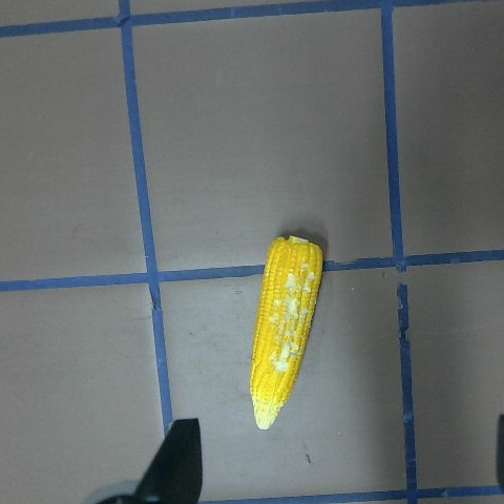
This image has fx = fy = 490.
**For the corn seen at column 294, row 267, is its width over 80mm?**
no

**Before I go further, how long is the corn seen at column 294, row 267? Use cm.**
18.3cm

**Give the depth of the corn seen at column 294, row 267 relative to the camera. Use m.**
0.422m

